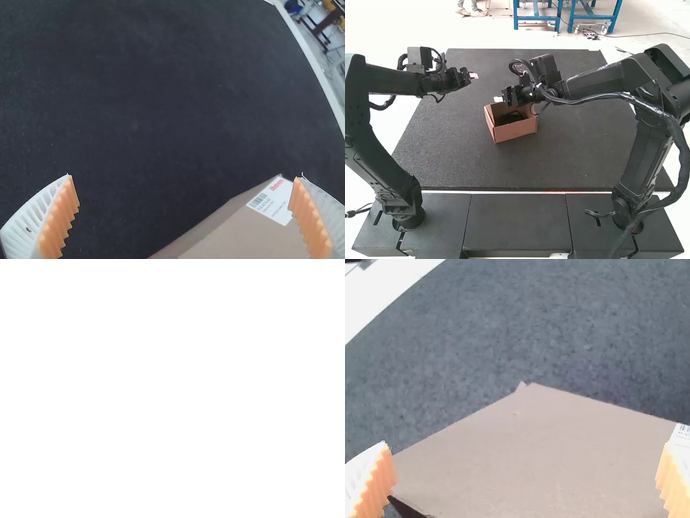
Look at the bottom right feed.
1. Tell me how far it is between the surface at <561, 382> and the surface at <452, 292>. Answer in inches.
8.4
2. Camera-to-surface at <676, 407> range? Answer in inches.
11.0
3. Say the depth of the surface at <452, 292>. Answer in inches.
18.0
4. What's the depth of the surface at <617, 356> in this frame? Answer in inches.
12.9
